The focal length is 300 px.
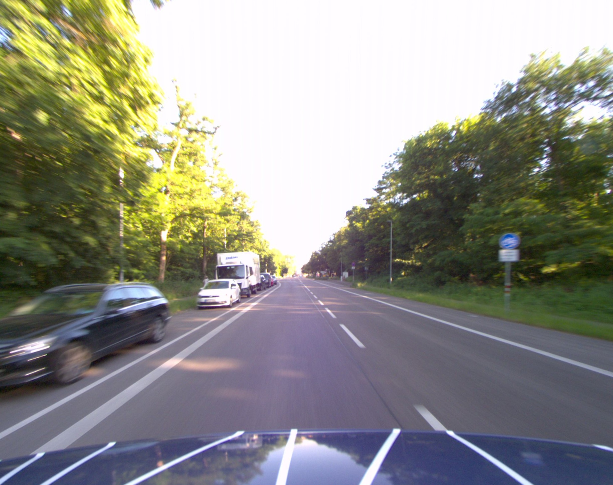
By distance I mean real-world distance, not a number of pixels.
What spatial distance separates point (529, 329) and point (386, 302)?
8.75 m

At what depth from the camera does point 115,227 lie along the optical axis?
48.5ft

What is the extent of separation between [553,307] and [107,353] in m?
18.0

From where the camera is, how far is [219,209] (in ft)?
82.6

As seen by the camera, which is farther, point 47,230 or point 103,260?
point 103,260

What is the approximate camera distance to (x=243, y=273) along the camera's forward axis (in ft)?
72.7

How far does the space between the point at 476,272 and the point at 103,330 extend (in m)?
27.3

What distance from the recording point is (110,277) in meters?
17.4

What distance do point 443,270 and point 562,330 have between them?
21.3 m

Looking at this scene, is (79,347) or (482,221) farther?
(482,221)

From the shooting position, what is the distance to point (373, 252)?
49866 millimetres

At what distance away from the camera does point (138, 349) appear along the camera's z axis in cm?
684

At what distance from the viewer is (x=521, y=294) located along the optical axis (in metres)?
18.3

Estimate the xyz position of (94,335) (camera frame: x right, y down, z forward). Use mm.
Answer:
(-3593, 1557, 4821)

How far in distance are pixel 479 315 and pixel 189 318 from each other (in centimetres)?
1211

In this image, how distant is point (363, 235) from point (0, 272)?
4806 cm

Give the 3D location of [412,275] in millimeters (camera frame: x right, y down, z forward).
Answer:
(11887, 3800, 34592)

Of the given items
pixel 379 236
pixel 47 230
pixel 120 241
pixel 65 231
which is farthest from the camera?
pixel 379 236

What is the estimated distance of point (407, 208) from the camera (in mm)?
29722

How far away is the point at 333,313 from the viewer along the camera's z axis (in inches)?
496

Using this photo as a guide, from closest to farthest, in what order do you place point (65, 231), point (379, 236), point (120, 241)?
point (65, 231) → point (120, 241) → point (379, 236)

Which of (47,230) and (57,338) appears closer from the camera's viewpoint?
(57,338)

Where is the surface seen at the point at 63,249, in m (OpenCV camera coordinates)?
(-9.37, 0.27, 11.31)
